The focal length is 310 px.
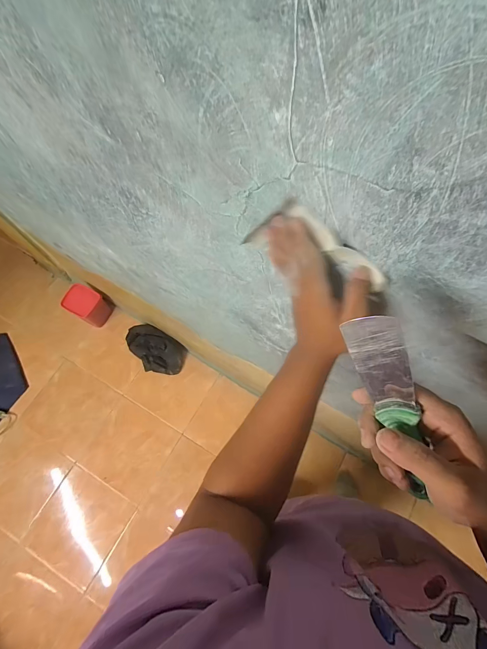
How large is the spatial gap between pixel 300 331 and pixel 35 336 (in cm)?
144.1

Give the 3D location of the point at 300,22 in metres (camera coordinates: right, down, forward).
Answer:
(0.031, -0.163, 0.169)

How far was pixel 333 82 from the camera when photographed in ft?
0.611

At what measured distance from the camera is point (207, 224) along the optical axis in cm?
39.7

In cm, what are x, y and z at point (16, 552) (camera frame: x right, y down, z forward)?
(-82.6, 82.8, 114.2)

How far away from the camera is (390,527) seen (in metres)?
0.319

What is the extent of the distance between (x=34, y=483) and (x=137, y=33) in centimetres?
146.8

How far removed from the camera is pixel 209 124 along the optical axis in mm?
262

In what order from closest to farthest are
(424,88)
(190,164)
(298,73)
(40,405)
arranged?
(424,88) < (298,73) < (190,164) < (40,405)

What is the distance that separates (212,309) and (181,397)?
29.41 inches

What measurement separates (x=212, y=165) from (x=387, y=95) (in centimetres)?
16.8

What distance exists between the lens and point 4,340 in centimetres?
140.4

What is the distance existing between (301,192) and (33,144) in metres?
0.462

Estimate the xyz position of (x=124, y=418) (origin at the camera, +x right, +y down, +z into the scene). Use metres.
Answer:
(-0.494, 0.389, 1.300)

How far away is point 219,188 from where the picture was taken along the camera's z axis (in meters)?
0.324

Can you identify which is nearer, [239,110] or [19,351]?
[239,110]

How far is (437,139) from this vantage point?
184mm

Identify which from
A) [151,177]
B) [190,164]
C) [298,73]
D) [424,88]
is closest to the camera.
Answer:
[424,88]

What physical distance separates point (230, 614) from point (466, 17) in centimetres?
33.2

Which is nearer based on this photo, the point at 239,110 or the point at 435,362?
the point at 239,110

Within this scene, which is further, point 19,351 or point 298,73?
point 19,351

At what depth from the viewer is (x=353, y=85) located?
0.182 meters

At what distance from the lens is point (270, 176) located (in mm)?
274
